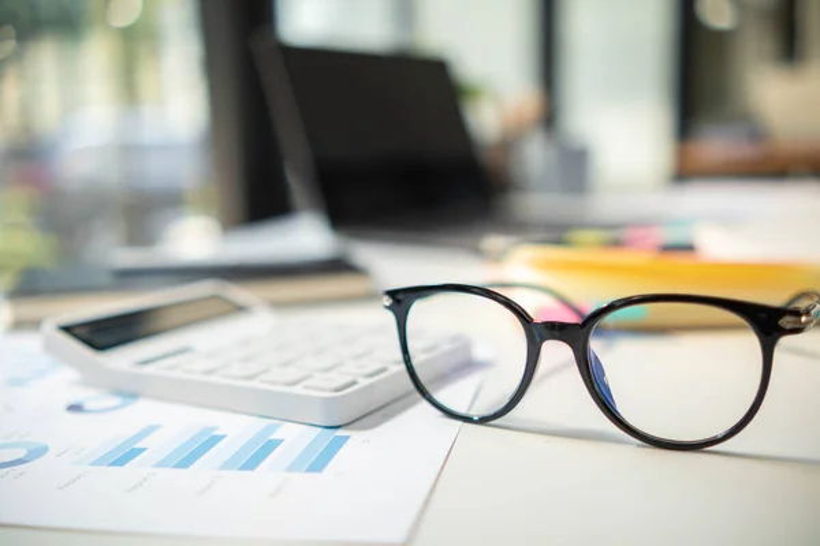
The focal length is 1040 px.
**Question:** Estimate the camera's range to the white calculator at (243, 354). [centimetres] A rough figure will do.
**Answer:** 39 centimetres

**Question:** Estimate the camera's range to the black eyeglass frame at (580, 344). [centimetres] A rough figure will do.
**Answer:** 34 centimetres

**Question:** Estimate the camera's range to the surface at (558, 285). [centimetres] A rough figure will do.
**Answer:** 46 centimetres

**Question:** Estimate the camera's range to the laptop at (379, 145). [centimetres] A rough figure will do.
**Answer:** 79 centimetres

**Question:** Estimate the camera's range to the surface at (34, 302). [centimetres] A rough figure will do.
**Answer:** 49 centimetres

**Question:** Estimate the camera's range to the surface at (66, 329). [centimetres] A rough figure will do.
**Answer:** 40 centimetres

